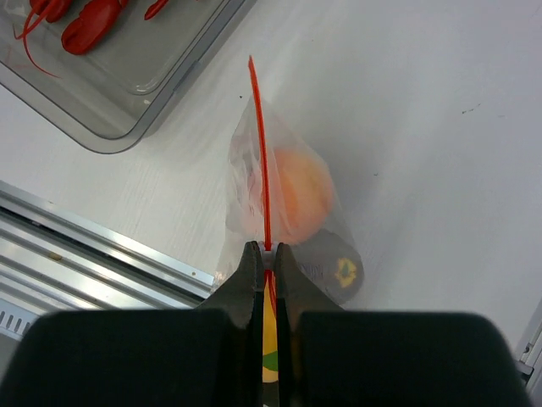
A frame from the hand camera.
- how about the point at (14, 144), is it farther than 85 cm from the camera
Reply YES or NO.
- NO.
- How far away does the point at (129, 107) sit from the point where this was shot? Reply in plain English.
- That's 38.4 cm.
- depth check: the point at (41, 91) vs the point at (201, 103), which is farther
Reply in plain English.
- Looks like the point at (201, 103).
- the depth at the point at (196, 28)? Reply in plain English.
- Estimated at 37.4 cm.
- Estimate the distance between the camera and the point at (72, 89). Reply in plain English.
- 38.5 cm, roughly.
- For the log: distance between the point at (41, 91) and the point at (196, 28)? Reply in plain English.
- It's about 17.4 cm.
